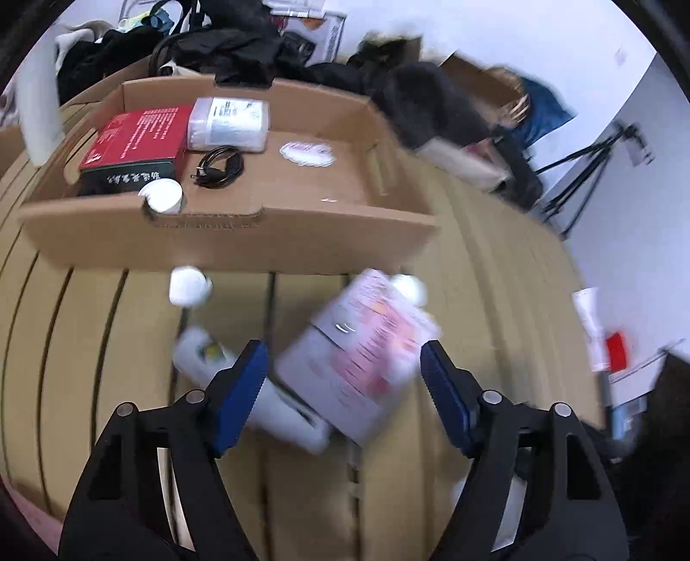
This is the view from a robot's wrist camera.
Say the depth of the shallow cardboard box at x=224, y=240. 14.7 centimeters
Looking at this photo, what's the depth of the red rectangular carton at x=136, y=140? 16.2 centimeters
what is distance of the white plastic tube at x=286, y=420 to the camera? 12.7 centimeters
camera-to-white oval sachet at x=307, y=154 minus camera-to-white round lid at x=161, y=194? 11.2 centimeters
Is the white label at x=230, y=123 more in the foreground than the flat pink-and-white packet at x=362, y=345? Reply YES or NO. NO
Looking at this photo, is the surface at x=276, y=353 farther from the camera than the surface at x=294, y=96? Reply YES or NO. NO
